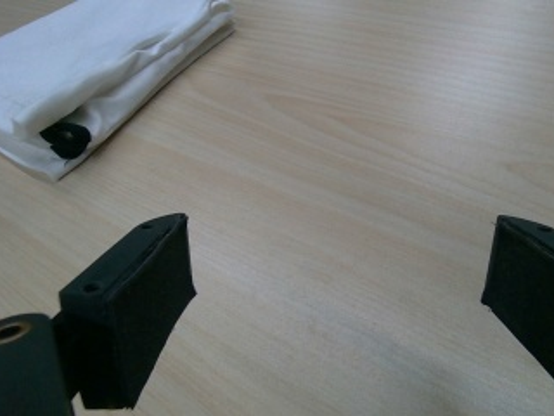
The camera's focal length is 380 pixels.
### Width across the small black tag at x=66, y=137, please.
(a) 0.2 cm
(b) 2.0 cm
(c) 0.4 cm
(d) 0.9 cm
b

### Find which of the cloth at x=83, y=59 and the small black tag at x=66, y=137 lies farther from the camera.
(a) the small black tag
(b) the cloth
b

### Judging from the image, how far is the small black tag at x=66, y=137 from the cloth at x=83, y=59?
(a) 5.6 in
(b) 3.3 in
b

